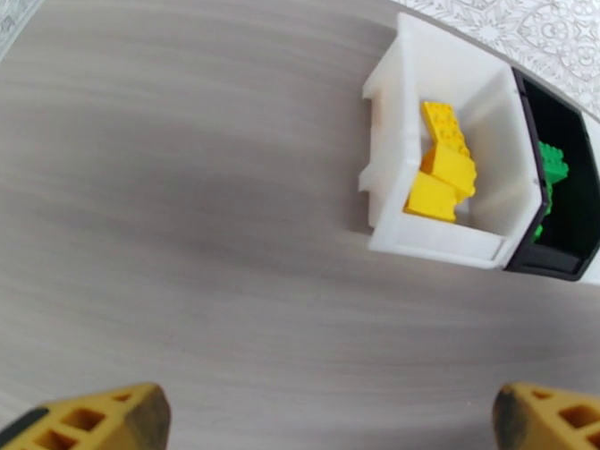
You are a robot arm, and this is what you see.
Input: The black bin seen at 576,228 stays where it is. Does the yellow brick seen at 444,164 need to be moved left or right to reach it?
Output: right
Input: with the white bin seen at 429,63 as reference, is the black bin seen at 576,228 up or down in the image
Output: down
Input: Is 0.12 m forward too far, in the sense that the gripper's fingertips would go past the black bin seen at 576,228? Reply YES or NO.
Output: NO
Input: Does the white bin seen at 429,63 have to be shifted right or left in the frame to come in line with the gripper?
Output: left
Input: In the image, going from the yellow brick seen at 444,164 to the white bin seen at 429,63, is the direction up or down?
Output: up
Input: Would a 0.1 m advance along the gripper axis move the fingertips beyond the level of the white bin seen at 429,63? Reply YES or NO.
Output: NO
